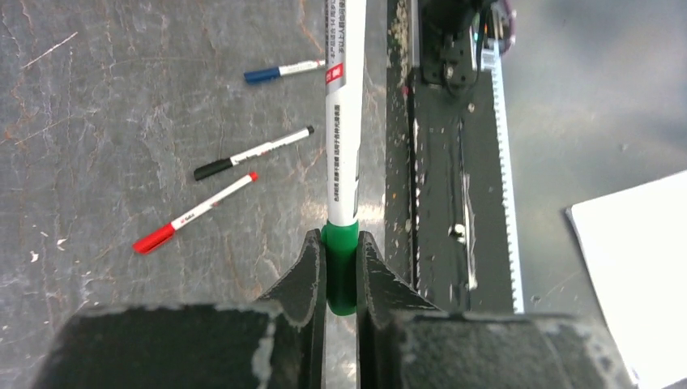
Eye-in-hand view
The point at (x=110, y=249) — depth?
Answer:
roughly 35.0 cm
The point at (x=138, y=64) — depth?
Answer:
roughly 40.3 cm
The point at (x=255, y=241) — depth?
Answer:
roughly 37.5 cm
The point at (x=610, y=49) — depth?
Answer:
roughly 52.8 cm
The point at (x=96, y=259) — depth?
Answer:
roughly 34.6 cm
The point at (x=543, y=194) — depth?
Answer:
roughly 44.4 cm
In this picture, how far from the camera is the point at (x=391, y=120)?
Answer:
roughly 45.5 cm
